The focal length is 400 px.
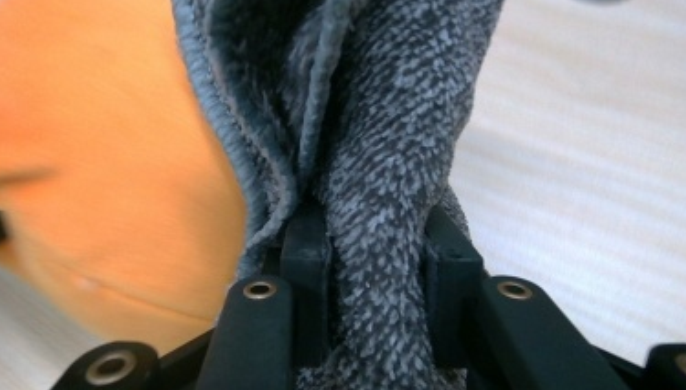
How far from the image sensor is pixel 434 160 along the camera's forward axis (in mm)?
78

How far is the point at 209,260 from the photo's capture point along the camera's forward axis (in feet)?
0.353

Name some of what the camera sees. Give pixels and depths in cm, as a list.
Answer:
- grey cloth (372,119): 7.9 cm

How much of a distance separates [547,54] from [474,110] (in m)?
0.062

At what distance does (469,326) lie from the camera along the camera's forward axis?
0.239 feet

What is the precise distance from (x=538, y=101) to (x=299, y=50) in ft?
0.580

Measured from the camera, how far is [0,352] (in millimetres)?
167

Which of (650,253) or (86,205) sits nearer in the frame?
(86,205)

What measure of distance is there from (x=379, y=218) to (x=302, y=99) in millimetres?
30

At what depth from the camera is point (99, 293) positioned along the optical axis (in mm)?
105

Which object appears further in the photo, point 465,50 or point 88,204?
point 88,204

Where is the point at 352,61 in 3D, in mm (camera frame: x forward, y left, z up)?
(81, -2, 27)

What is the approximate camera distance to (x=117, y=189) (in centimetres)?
10.3

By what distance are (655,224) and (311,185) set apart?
0.171 m

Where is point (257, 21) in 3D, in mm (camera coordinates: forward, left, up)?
(76, 17, 33)

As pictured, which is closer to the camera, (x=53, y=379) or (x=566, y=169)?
(x=53, y=379)

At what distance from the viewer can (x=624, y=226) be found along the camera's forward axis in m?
0.180

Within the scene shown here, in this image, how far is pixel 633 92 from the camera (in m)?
0.215
